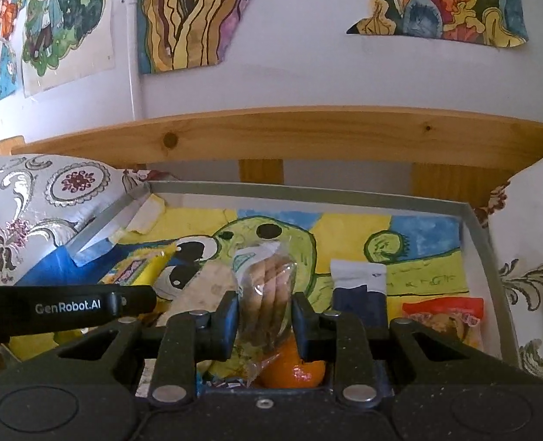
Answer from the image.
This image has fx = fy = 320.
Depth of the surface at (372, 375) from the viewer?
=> 6.2 cm
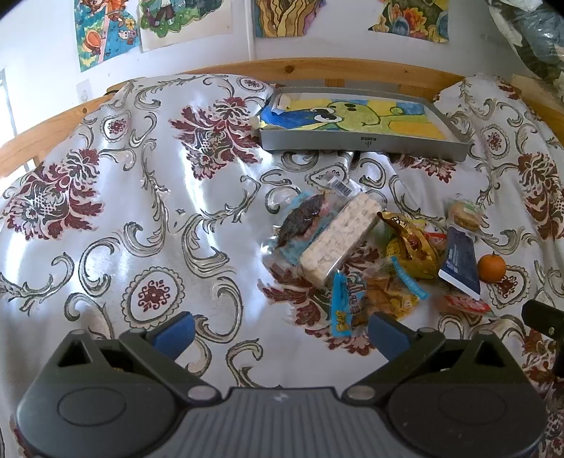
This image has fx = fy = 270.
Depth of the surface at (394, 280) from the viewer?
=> 24.0 cm
